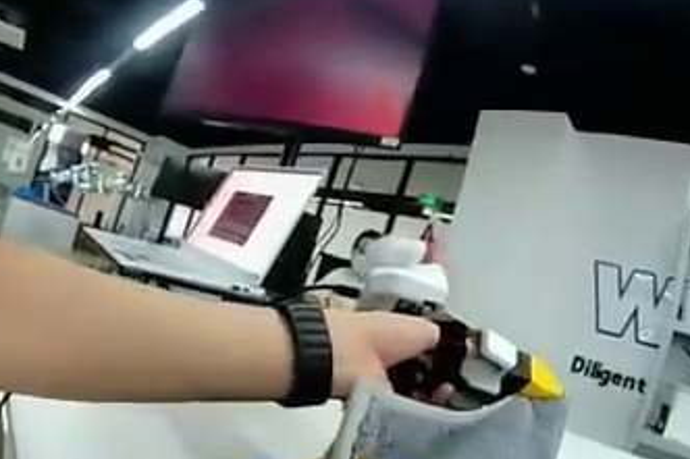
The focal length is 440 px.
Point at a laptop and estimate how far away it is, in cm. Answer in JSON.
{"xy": [231, 244], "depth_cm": 84.0}
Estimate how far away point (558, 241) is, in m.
2.593
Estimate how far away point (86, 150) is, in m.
5.165
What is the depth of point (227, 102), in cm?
84.0
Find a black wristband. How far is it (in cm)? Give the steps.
Pixel: (306, 320)
Endpoints: (303, 303), (308, 407)
Size in pixels = √((308 − 303)² + (407 − 303)²) = 104 px
Actual size ≈ 6.3 cm
Depth = focal length × actual size ÷ size in pixels = 440 × 6.3 ÷ 104 = 26.7 cm
